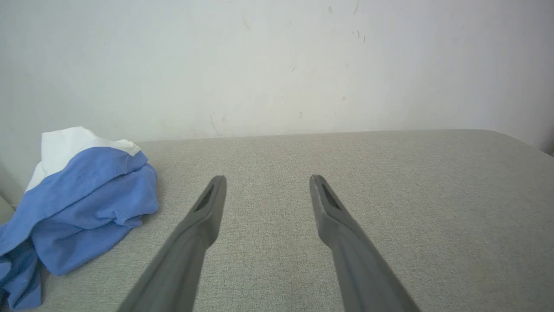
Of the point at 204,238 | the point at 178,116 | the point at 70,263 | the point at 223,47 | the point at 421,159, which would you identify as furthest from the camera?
the point at 178,116

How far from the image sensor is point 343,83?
1.979 feet

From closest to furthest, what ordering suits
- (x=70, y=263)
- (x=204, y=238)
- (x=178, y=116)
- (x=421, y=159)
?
(x=204, y=238)
(x=70, y=263)
(x=421, y=159)
(x=178, y=116)

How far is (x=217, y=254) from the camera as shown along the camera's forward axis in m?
0.236

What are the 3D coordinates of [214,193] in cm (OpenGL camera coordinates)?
(-2.5, -1.8, -9.0)

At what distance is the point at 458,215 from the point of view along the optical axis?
278 mm

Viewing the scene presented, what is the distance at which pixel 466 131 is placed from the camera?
1.772 ft

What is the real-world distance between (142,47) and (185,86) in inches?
5.10

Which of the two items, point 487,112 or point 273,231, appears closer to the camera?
point 273,231

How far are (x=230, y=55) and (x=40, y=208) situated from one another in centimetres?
46.4

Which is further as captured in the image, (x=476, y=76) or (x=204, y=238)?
(x=476, y=76)

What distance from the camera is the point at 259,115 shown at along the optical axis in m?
0.637

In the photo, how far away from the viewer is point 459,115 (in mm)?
695

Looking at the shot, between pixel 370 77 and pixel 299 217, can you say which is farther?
pixel 370 77

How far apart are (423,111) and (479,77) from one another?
18.8cm

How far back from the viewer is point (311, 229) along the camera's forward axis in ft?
0.857

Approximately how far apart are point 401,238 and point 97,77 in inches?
29.00

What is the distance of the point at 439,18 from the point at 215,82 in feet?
1.976

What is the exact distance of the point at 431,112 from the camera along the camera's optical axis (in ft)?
2.221

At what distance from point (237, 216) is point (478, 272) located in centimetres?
28.1

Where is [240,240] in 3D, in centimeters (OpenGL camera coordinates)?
(-4.0, -10.4, -24.9)

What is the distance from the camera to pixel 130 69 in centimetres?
53.6

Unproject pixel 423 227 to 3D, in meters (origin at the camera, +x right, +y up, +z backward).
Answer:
(0.184, -0.096, -0.263)
